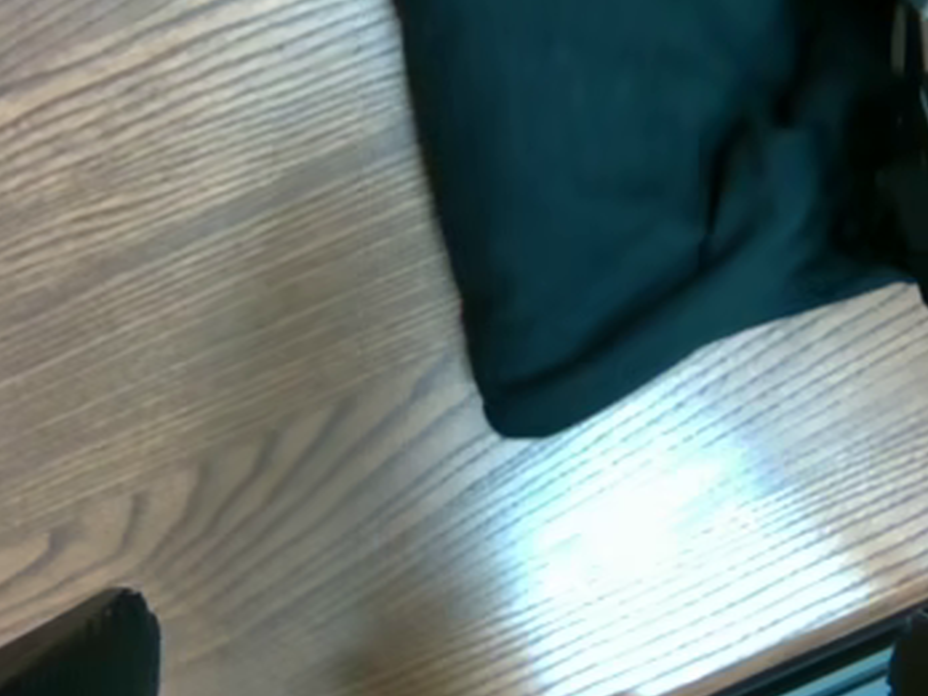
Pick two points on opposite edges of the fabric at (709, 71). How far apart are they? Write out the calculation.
Real span ~ 18.1 cm
Endpoints: (421, 148), (888, 24)
Span in the image = sqrt((888 - 421)**2 + (148 - 24)**2) = 483 px
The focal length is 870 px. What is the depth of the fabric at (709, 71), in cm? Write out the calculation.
Depth = focal length * real span / span in the image = 870 * 18.1 / 483 = 32.6 cm
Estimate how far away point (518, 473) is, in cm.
37.4
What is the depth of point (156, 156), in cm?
32.9
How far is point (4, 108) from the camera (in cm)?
32.0
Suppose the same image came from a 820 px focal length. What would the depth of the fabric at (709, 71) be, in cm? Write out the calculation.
Depth = focal length * real span / span in the image = 820 * 18.1 / 483 = 30.7 cm
